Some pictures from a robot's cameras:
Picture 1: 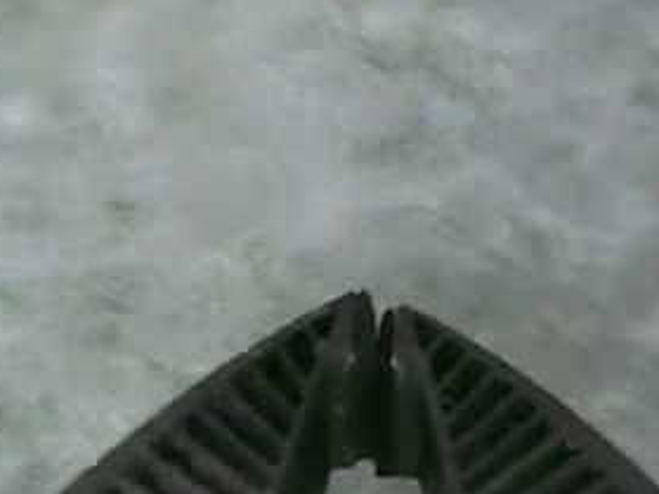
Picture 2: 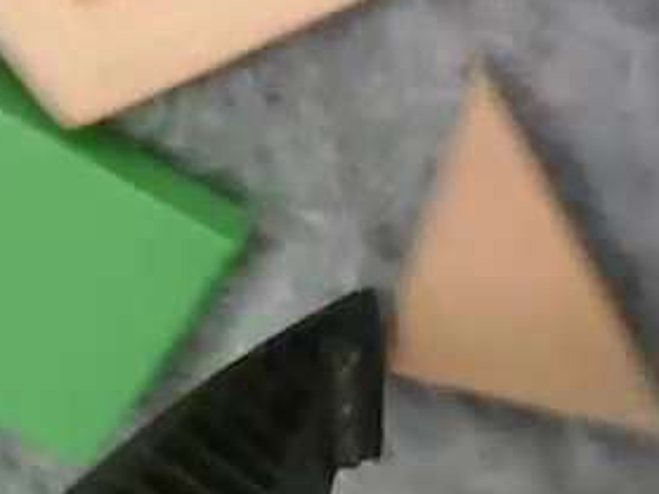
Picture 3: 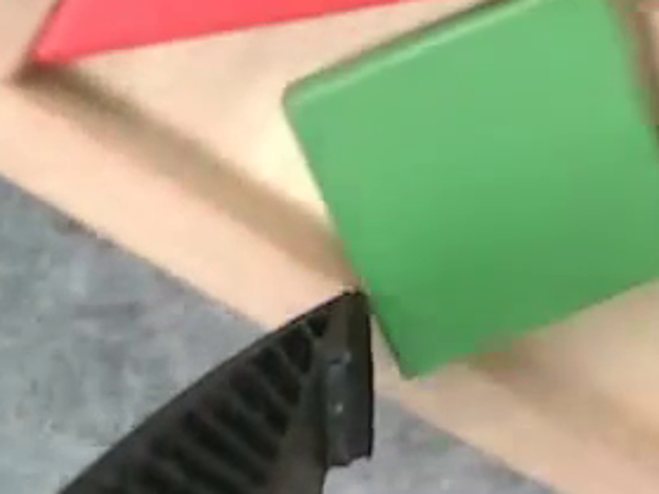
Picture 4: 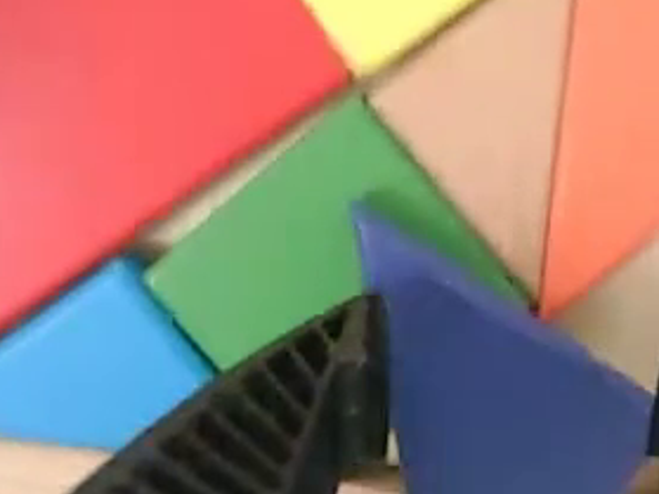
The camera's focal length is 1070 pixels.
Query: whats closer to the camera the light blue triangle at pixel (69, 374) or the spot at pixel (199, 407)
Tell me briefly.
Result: The closer one is the spot at pixel (199, 407).
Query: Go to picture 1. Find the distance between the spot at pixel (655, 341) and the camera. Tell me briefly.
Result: I'd estimate 0.136 metres.
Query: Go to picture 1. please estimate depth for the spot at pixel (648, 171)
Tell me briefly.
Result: That's 0.135 metres.
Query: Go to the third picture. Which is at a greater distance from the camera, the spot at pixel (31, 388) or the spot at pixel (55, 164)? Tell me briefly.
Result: Farther: the spot at pixel (31, 388)
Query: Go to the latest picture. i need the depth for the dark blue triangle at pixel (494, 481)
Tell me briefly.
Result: 0.131 metres.
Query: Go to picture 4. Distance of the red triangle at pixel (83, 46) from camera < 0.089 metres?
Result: No
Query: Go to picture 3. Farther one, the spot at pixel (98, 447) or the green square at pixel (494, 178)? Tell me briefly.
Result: The spot at pixel (98, 447) is further.
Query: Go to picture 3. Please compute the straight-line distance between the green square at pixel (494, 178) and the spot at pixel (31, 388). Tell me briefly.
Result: The distance is about 0.072 metres.
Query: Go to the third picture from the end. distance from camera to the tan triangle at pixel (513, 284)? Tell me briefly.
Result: It's about 0.117 metres away.
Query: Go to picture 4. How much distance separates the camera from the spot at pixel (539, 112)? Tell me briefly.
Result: I'd estimate 0.137 metres.
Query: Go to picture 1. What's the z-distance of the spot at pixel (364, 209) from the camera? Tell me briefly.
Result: Around 0.132 metres.
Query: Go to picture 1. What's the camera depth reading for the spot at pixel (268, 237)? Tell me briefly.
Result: 0.131 metres, roughly.
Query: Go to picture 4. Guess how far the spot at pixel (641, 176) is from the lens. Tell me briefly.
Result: Roughly 0.136 metres.
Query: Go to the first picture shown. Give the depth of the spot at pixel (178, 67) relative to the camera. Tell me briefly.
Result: The spot at pixel (178, 67) sits about 0.130 metres away.
